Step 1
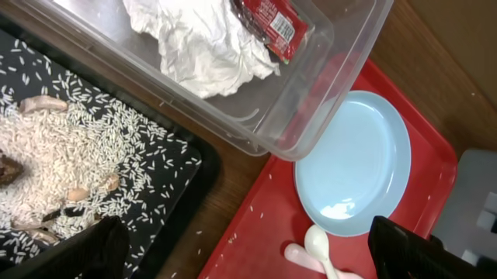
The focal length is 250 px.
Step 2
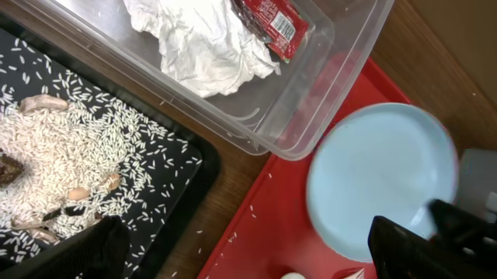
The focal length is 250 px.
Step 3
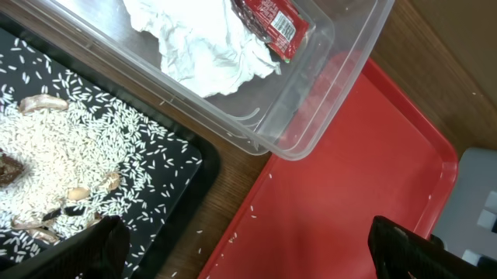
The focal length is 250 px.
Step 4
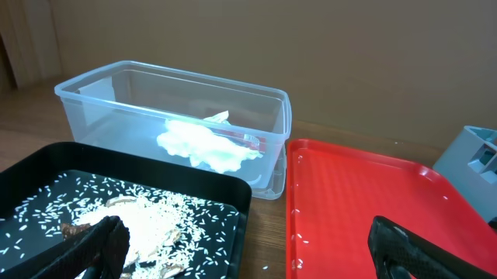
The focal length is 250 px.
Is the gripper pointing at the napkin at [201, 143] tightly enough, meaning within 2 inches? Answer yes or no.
No
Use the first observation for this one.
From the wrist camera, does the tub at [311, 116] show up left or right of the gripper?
right
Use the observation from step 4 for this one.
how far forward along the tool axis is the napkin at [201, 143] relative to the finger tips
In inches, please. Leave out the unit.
8.9
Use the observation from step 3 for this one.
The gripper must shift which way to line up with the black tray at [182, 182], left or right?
left
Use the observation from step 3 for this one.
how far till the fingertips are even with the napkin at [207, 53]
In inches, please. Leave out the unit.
7.4
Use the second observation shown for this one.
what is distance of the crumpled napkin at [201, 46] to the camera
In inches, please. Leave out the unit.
9.5
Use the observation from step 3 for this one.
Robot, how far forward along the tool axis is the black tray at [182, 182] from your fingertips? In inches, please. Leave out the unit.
5.7
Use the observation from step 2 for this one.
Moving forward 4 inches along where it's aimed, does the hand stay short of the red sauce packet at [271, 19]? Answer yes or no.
Yes
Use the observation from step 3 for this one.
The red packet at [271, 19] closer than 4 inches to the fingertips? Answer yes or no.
No
